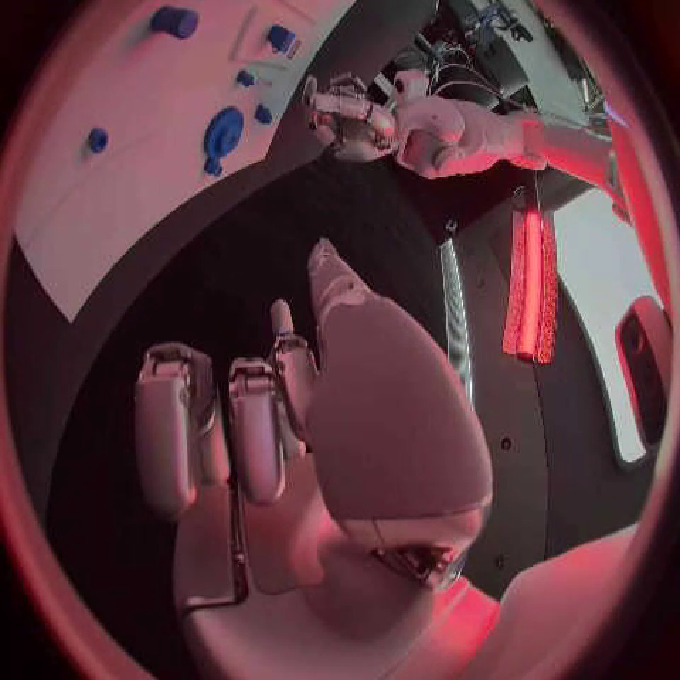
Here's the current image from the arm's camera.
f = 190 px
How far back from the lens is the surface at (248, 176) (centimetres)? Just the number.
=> 32.8
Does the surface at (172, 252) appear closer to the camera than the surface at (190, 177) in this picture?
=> no
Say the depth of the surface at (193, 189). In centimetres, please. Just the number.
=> 19.6
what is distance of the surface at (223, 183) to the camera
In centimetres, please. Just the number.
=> 26.7
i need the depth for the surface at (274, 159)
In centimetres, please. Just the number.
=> 36.5
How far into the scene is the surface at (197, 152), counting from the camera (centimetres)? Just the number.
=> 15.6
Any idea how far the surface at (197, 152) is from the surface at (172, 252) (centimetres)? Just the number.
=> 15.8
